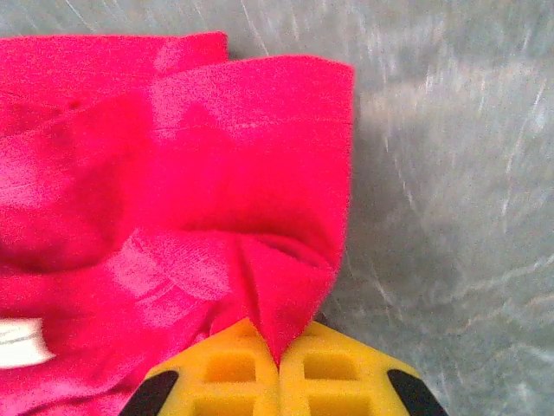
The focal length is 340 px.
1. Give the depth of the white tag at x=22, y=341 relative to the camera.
I'd say 113 millimetres.
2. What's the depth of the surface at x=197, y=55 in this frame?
Close to 107 millimetres.
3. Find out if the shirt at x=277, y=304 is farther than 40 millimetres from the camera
yes
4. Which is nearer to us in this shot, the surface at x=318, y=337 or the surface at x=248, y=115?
It looks like the surface at x=318, y=337 is nearer.
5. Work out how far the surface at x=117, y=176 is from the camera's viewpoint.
114 millimetres, roughly.
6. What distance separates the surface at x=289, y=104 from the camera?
The depth is 101 millimetres.
